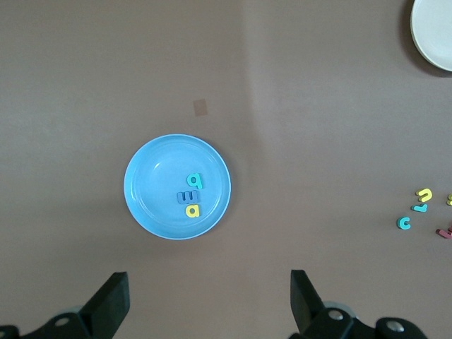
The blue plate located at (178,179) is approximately 19.8 cm in width.
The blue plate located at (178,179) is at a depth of 52.7 cm.
